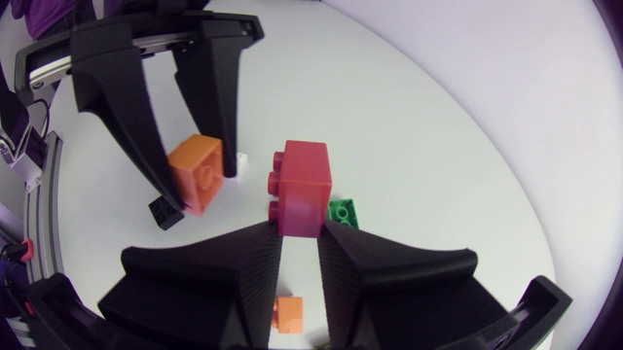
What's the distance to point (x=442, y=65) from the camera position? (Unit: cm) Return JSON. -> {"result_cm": 47}
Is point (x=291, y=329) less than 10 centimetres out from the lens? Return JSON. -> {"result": false}
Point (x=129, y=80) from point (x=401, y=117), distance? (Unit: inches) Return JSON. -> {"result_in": 16}
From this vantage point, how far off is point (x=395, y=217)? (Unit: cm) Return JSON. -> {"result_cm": 27}
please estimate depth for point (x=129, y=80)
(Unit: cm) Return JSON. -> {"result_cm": 6}
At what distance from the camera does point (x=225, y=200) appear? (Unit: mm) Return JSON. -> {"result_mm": 246}
